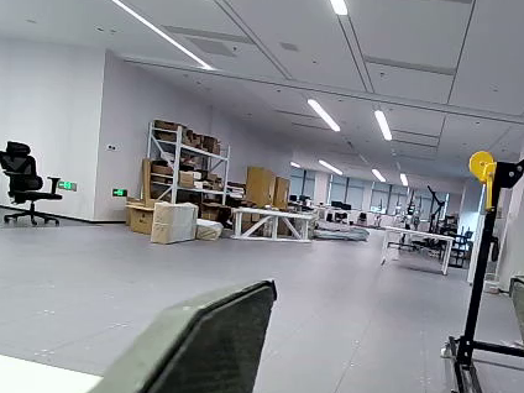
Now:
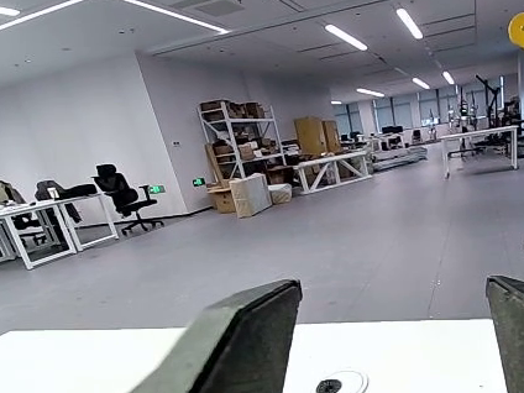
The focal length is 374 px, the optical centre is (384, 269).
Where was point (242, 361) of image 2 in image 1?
on the gripper
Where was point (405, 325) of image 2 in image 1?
out of view
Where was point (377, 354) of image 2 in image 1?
out of view
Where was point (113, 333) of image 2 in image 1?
out of view
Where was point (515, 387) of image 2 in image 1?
on the gripper
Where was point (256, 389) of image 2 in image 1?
on the gripper
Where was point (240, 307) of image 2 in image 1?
on the gripper
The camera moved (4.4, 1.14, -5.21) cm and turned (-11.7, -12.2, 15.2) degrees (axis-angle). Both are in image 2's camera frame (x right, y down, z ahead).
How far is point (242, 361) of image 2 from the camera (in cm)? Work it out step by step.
Match in image 1: it moves with the camera, so can't triangulate
Depth by eye ~ 6.8 cm
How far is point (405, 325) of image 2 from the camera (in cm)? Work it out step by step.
Match in image 1: out of view, so can't triangulate
Depth by eye ~ 48.2 cm
